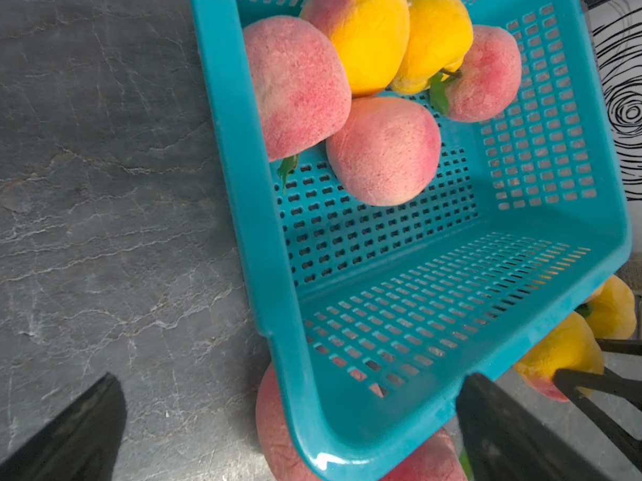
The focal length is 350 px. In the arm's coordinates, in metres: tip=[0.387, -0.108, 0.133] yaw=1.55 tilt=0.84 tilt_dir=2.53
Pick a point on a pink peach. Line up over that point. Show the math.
Pink peach: pixel (298, 75)
Spot straight below the gripper: (171, 323)
Offset right in the picture: about 0.033 m
Offset up in the picture: about 0.114 m
Picture right, in the arm's axes = (cos(yaw), sin(yaw)) = (cos(1.55), sin(1.55)) = (0.021, 1.000)
Picture up, in the arm's axes = (-sin(yaw), cos(yaw)) = (-1.000, 0.021)
Move = offset right * picture right + offset up * picture up = 0.033 * (0.021, 1.000) + 0.114 * (-1.000, 0.021) = (-0.113, 0.035) m
Goal = tip + move = (0.387, -0.108) + (-0.113, 0.035) = (0.274, -0.073) m
Length of the move = sqrt((-0.113)^2 + 0.035^2) = 0.118 m
Lined up to begin with (within 0.02 m)? 0.118 >= 0.02, so no
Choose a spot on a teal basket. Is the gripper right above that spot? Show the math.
Teal basket: pixel (407, 296)
Spot straight below the gripper: (171, 323)
Offset right in the picture: about 0.144 m
Offset up in the picture: about 0.011 m
Picture right, in the arm's axes = (cos(yaw), sin(yaw)) = (cos(1.55), sin(1.55)) = (0.021, 1.000)
Picture up, in the arm's axes = (-sin(yaw), cos(yaw)) = (-1.000, 0.021)
Move = offset right * picture right + offset up * picture up = 0.144 * (0.021, 1.000) + 0.011 * (-1.000, 0.021) = (-0.008, 0.144) m
Goal = tip + move = (0.387, -0.108) + (-0.008, 0.144) = (0.379, 0.036) m
Length of the move = sqrt((-0.008)^2 + 0.144^2) = 0.144 m
Lined up (within 0.02 m)? 0.144 >= 0.02, so no
